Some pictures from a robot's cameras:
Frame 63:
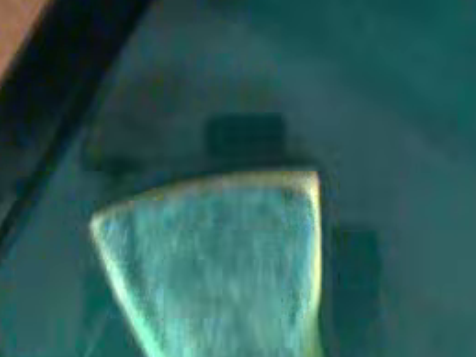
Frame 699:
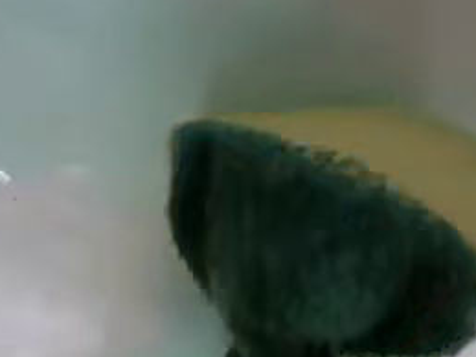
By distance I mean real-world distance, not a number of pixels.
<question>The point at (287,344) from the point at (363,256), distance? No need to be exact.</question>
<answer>Roughly 2 centimetres.</answer>
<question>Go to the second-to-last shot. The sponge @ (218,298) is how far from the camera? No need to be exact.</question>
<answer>Roughly 13 centimetres.</answer>
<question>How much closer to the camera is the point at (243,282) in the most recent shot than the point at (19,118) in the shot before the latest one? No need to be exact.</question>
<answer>3 centimetres.</answer>
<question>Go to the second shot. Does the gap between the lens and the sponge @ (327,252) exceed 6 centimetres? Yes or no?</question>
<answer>Yes.</answer>
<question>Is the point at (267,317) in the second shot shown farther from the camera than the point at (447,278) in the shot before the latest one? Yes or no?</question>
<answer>No.</answer>
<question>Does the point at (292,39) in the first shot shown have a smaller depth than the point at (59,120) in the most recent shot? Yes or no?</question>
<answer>No.</answer>
